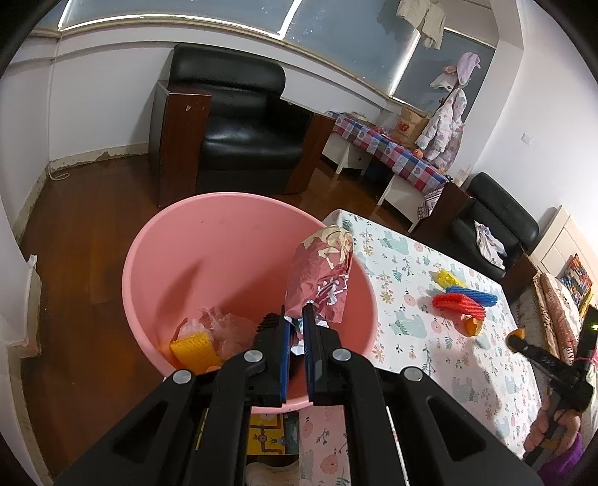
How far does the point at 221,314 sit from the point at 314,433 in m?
0.243

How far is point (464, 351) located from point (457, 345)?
0.72 inches

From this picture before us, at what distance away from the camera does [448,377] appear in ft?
0.692

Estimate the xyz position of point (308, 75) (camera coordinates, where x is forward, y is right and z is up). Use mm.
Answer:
(1500, 92, 1489)

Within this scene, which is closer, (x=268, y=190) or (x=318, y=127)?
(x=318, y=127)

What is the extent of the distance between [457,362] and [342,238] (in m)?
0.258

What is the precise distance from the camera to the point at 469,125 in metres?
1.424

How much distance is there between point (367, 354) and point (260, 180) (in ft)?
3.744

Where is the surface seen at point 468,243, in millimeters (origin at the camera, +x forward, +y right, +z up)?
(1226, 1136, 69)

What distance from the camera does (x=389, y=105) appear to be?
2141 millimetres

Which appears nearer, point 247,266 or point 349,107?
point 247,266

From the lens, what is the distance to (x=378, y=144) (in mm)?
1660

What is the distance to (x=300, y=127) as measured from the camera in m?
1.117

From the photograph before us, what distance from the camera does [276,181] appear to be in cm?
124.4

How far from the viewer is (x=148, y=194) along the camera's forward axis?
984 millimetres

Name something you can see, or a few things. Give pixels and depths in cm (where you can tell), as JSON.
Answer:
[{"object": "pink basin", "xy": [224, 240], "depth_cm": 27.8}, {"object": "clear crinkled plastic scrap", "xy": [224, 324]}, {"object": "wooden floor", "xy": [82, 209]}, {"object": "yellow foam net", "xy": [193, 350]}, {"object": "crumpled red wrapper", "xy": [323, 276], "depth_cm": 13.0}, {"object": "black armchair", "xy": [243, 122], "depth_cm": 116.4}]

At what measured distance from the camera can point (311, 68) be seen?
4.695ft

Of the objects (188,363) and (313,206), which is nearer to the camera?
(188,363)
